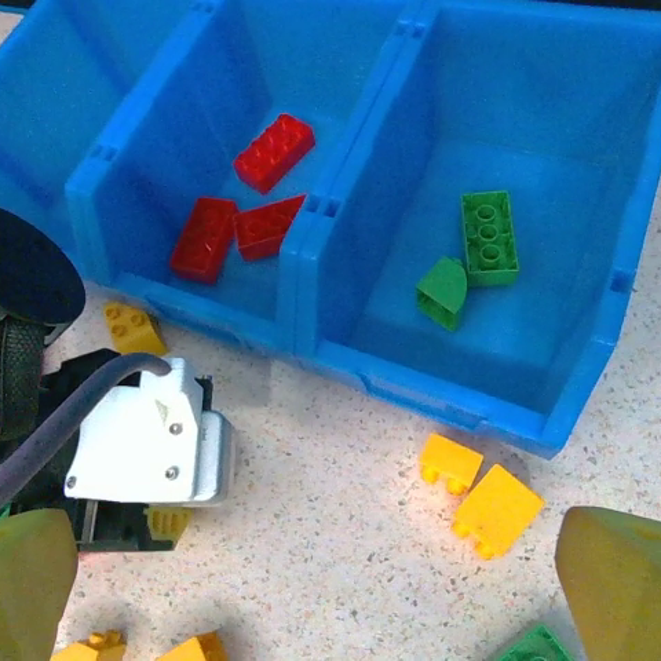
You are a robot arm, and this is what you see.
How broad is the red lego at pixel (284, 143)?
~4 cm.
What is the maximum extent of the red lego at pixel (284, 143)?
~7 cm.
Before the grasp: does the green lego at pixel (492, 262) fit within a 7 cm grip aperture?
Yes.
How far does the camera sit from the smooth blue plastic tray at pixel (437, 81)?
~37 cm.
